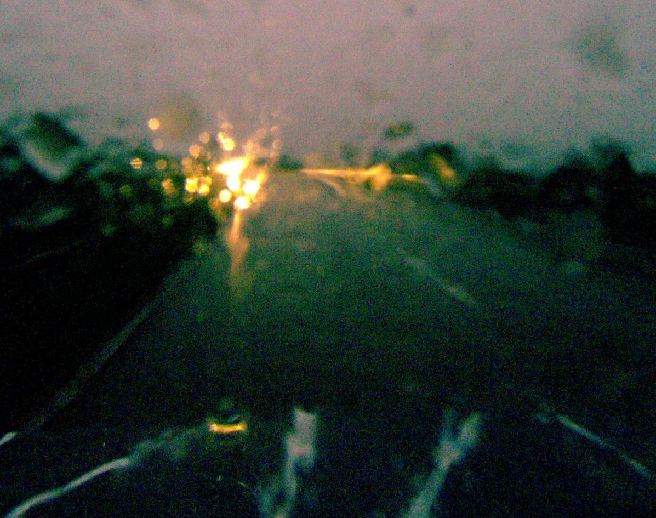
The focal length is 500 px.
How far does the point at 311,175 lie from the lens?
1874 inches

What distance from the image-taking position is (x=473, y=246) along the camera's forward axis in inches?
365

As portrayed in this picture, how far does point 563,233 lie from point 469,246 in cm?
286

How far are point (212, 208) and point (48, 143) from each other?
4127 centimetres

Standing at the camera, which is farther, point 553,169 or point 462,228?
point 553,169

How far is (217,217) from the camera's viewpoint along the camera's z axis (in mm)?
15198

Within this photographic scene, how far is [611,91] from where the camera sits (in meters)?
2.38

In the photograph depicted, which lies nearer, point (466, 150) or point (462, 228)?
point (462, 228)

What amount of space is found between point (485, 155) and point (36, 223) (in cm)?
5710

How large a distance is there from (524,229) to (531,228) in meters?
0.23

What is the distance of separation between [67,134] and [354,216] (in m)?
46.7

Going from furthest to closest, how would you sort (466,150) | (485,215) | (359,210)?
(466,150) > (359,210) > (485,215)

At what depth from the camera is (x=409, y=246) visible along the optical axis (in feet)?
30.2

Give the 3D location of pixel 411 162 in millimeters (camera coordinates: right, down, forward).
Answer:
(12344, -14173, 73201)

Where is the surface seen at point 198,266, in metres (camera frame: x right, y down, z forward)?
(-2.14, 0.11, 8.31)

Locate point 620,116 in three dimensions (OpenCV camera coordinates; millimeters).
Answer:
(1427, -691, 2401)

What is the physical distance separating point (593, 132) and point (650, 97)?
15.0 inches

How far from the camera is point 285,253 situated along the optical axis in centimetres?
896

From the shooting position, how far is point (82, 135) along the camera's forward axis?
164ft

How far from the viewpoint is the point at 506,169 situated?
76387 millimetres

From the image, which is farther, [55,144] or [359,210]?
[55,144]

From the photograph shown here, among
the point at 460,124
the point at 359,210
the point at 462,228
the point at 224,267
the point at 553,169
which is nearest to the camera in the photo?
the point at 460,124

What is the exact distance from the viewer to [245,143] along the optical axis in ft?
9.64
